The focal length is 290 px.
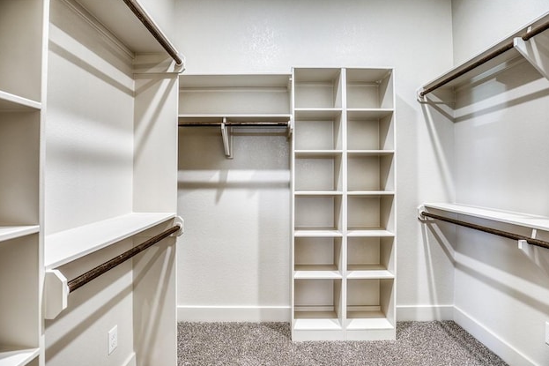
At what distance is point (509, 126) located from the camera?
1.88m

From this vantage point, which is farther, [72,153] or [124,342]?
[124,342]

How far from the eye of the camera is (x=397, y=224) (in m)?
2.42

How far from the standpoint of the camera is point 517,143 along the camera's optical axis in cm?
182

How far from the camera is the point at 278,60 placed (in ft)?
7.90

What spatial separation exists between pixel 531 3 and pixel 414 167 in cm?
122

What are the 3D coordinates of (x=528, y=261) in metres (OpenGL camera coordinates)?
(1.51, -0.47, -1.74)

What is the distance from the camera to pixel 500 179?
1941 millimetres

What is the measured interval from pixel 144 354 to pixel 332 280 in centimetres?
142

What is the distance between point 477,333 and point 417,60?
216cm

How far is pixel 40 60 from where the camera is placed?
73cm

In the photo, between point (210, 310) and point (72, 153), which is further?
point (210, 310)

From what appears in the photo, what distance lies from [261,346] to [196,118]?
1718 mm

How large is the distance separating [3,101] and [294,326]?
2.07 meters

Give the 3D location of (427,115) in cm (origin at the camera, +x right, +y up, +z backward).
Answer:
(127, 56, -242)

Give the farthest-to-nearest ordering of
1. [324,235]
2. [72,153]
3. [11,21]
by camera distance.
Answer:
1. [324,235]
2. [72,153]
3. [11,21]

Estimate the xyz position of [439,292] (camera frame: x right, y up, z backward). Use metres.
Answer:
(1.37, -0.91, -2.43)

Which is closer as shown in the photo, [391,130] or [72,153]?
[72,153]

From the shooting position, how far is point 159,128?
1.66 m

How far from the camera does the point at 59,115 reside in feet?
3.74

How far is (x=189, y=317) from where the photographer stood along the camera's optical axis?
7.78 feet

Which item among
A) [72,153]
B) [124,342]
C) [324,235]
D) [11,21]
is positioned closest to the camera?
[11,21]

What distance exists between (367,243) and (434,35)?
1821 millimetres
